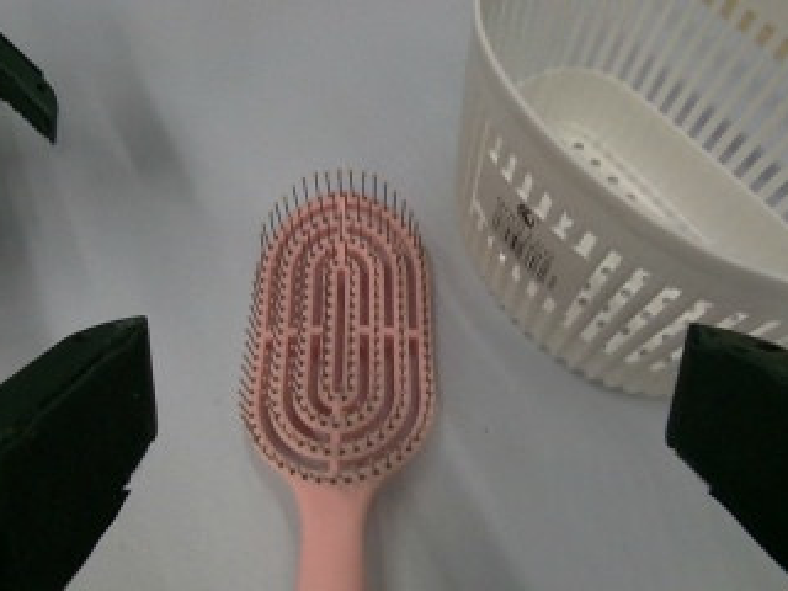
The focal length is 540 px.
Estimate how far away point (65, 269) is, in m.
0.24
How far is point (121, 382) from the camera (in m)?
0.07
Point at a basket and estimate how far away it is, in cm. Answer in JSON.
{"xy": [626, 247], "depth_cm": 13.2}
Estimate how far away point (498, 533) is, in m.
0.19
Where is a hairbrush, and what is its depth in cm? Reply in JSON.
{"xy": [345, 323], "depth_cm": 20.9}
